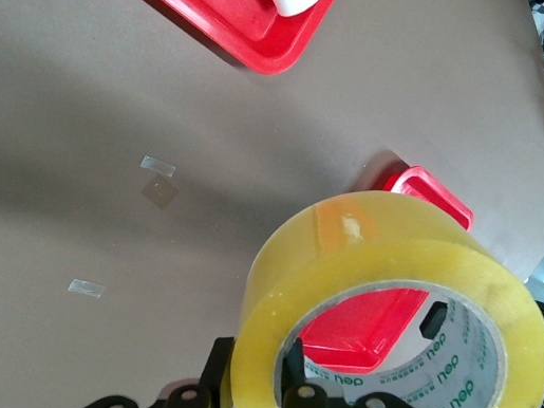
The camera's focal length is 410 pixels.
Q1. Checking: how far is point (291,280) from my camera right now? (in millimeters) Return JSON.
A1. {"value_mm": 126}

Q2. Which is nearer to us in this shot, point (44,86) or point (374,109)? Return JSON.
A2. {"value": "point (44,86)"}

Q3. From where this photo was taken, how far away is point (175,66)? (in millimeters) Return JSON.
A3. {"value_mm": 341}

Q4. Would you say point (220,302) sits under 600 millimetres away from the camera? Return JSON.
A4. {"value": true}

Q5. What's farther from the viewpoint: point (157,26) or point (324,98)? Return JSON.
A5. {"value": "point (324,98)"}

